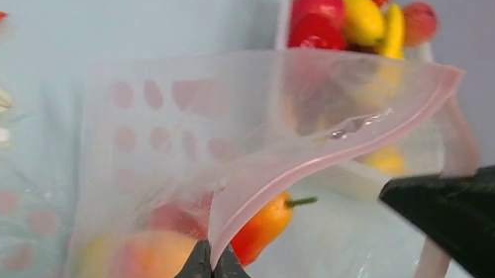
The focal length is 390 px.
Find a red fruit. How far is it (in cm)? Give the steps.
Position in the image: (323, 0)
Opposite edges: (292, 5), (344, 7)
Size in pixels = √((344 - 292)² + (7 - 5)²) = 52 px
Physical size ≈ 6.7 cm
Distance from the camera = focal length · physical size / size in pixels = 390 · 6.7 / 52 = 50.2 cm
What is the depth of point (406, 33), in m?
0.591
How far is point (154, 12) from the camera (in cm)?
54.4
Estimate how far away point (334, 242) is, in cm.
50.3
